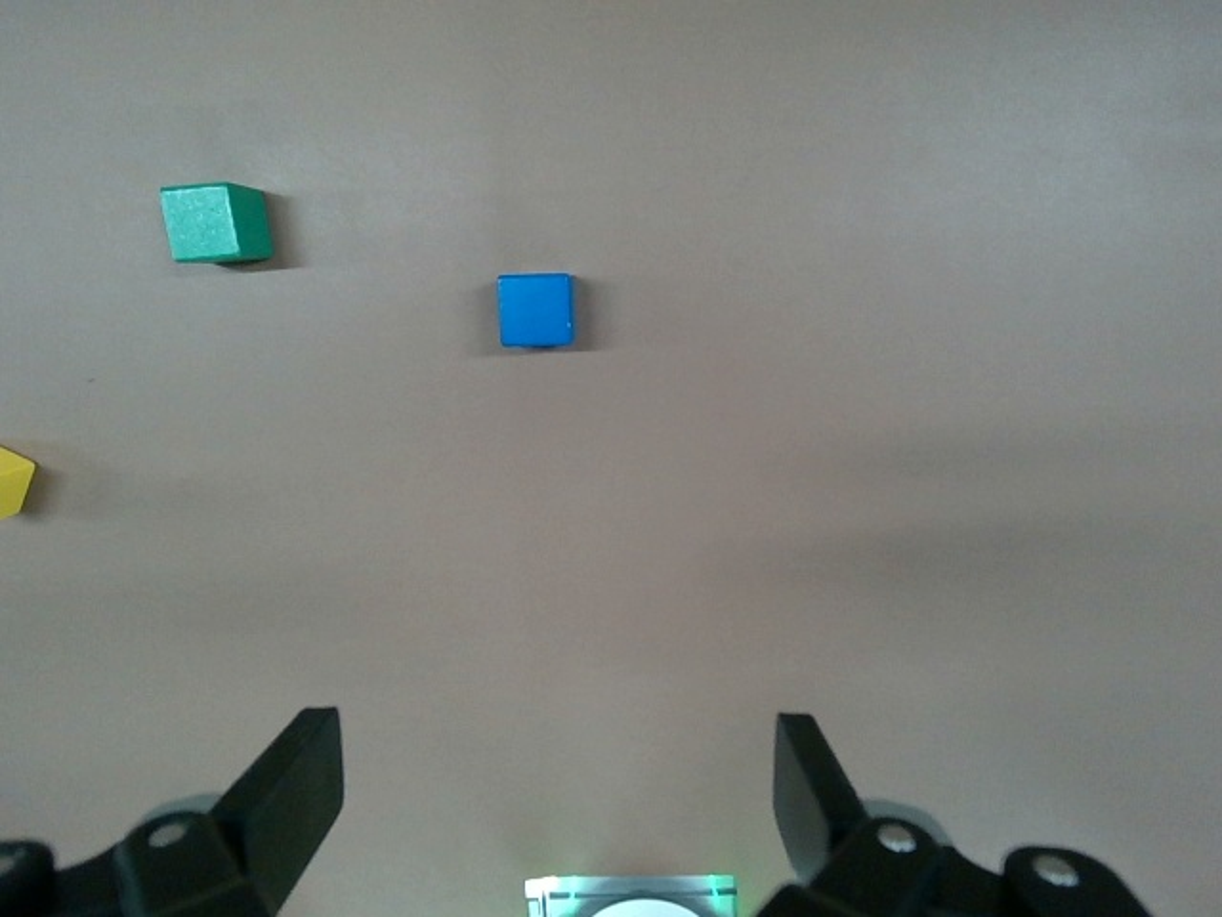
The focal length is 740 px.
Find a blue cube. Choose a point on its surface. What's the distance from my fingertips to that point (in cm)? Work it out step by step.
Where the fingertips would meet: at (567, 730), depth ≈ 16.4 cm
Blue cube: at (537, 300), depth ≈ 50.7 cm
Forward = object depth - fingertip depth = 50.7 - 16.4 = 34.3 cm
Right of the fingertips ≈ -4.3 cm
Down from the fingertips ≈ -17.0 cm
Straight-line distance = √(forward² + right² + down²) = √(34.3² + (-4.3)² + (-17.0)²) = 38.5 cm
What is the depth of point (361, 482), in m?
0.586
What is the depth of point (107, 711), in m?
0.635
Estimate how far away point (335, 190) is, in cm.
53.7
